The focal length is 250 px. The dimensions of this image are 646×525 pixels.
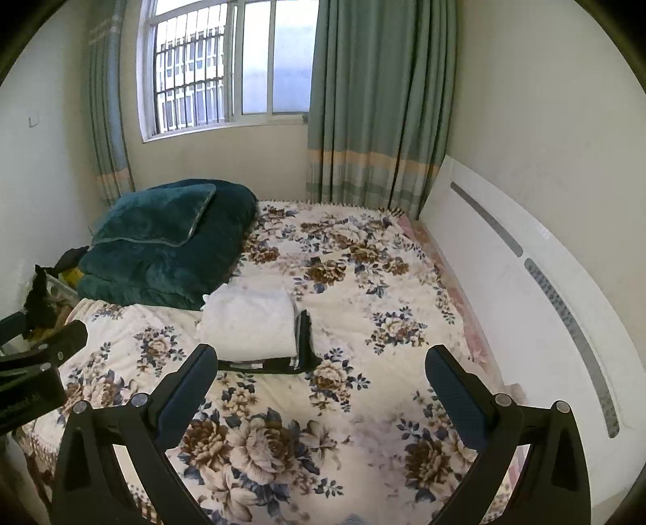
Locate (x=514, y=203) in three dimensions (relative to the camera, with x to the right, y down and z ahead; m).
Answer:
(0.754, -0.278, 0.728)

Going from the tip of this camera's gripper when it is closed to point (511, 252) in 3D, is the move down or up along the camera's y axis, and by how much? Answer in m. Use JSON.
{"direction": "up", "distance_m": 0.119}

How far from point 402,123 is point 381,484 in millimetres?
1636

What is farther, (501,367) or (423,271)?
(423,271)

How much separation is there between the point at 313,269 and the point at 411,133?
1.021m

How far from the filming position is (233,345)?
0.573 metres

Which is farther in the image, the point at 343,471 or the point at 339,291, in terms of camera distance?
the point at 339,291

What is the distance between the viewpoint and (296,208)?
136.3 centimetres

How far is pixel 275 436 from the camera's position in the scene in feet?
1.698

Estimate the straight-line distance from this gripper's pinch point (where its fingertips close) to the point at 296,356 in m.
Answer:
0.536

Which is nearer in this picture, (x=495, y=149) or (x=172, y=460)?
(x=172, y=460)

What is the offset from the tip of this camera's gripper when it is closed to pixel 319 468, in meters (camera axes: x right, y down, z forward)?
(-0.006, 0.423, 0.329)

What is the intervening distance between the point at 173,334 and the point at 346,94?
144.3 centimetres

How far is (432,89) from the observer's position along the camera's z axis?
103.3 centimetres

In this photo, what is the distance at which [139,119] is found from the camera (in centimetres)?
121.6

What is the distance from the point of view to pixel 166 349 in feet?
2.184

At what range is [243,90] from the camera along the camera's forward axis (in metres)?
1.280

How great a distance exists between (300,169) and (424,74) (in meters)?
1.012

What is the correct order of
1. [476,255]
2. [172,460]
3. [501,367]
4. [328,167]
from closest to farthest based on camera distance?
[172,460], [501,367], [476,255], [328,167]

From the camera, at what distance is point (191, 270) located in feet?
2.558

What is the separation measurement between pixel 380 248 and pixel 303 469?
93.6 cm

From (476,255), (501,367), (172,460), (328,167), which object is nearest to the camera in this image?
(172,460)

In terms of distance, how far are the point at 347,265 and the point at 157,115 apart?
1927 millimetres

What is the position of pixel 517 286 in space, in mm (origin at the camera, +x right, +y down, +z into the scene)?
(690, 44, 678)

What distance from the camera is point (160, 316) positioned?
76.5 cm

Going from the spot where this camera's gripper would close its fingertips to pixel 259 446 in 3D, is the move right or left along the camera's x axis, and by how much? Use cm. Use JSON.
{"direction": "left", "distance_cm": 15.5}

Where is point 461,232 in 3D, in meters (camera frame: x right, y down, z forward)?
(0.680, -0.205, 1.065)
